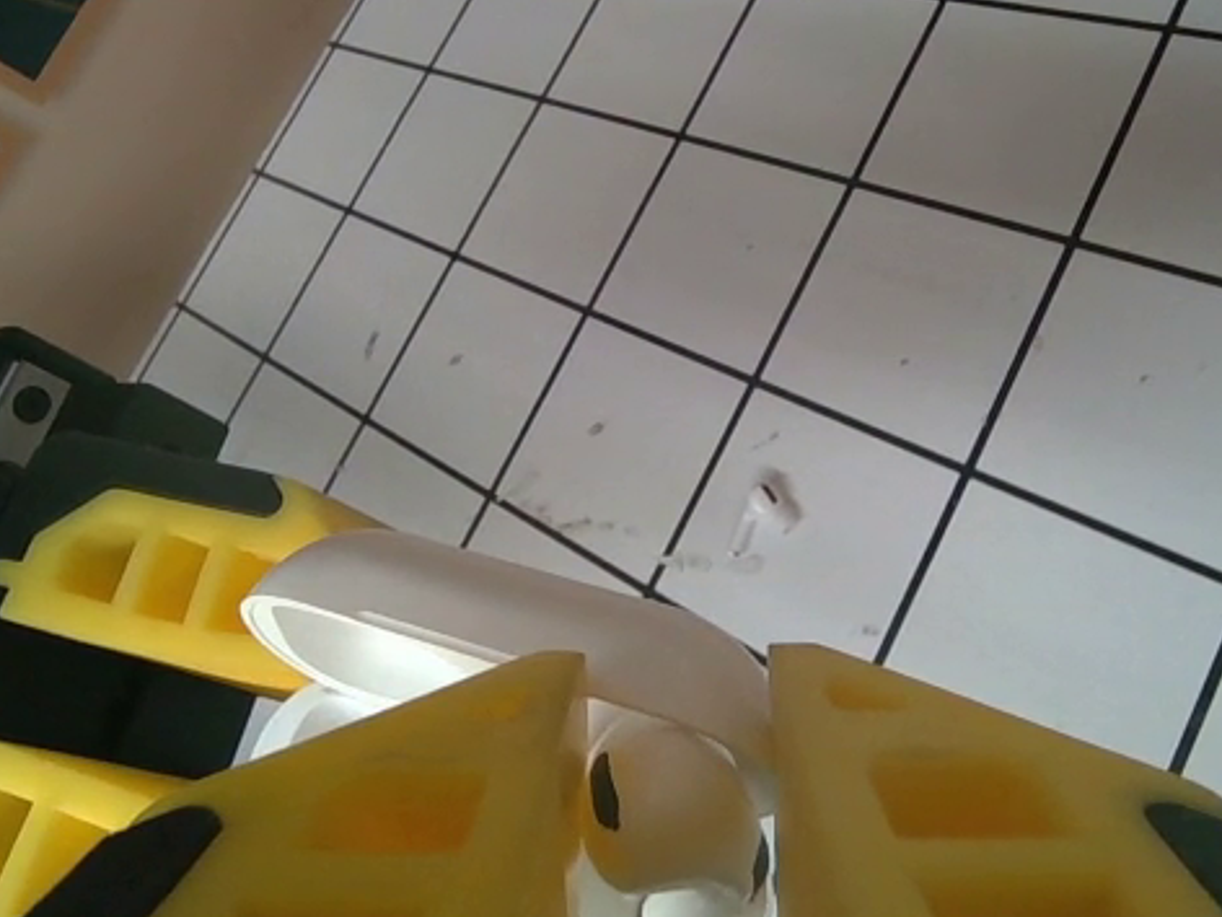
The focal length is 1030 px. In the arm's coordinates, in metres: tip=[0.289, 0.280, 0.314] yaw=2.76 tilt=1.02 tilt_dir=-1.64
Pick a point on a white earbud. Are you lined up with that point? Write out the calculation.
White earbud: at (682, 832)
Where the gripper would land, going straight down: (679, 702)
Gap right in the picture ≈ -0.001 m
Gap up in the picture ≈ -0.011 m
Picture right, in the arm's axes = (cos(yaw), sin(yaw)) = (cos(2.76), sin(2.76)) = (-0.928, 0.372)
Picture up, in the arm's axes = (-sin(yaw), cos(yaw)) = (-0.372, -0.928)
Move = gap right · picture right + gap up · picture up = -0.001 · (-0.928, 0.372) + (-0.011) · (-0.372, -0.928) = (0.005, 0.010) m
Target = tip + move = (0.289, 0.280) + (0.005, 0.010) = (0.294, 0.290) m
Distance to move = √(0.005² + 0.010²) = 0.011 m
Lined up (within 0.02 m)? 0.011 < 0.02, so yes
